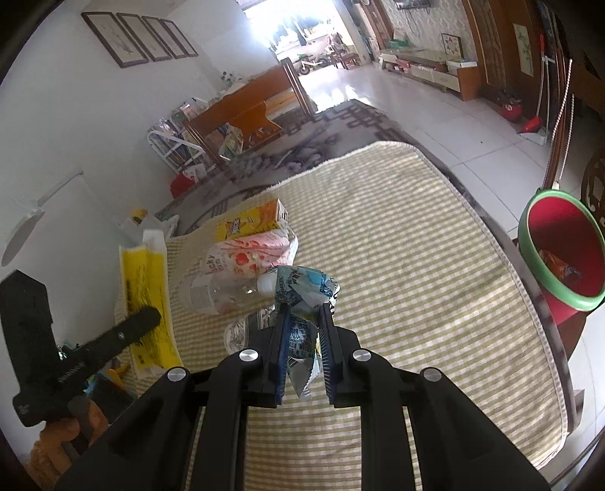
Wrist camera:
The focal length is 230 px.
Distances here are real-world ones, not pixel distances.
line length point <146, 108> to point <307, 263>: 139 cm
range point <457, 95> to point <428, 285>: 268 cm
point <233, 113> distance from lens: 64 cm
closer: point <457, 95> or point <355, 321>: Point <355, 321>
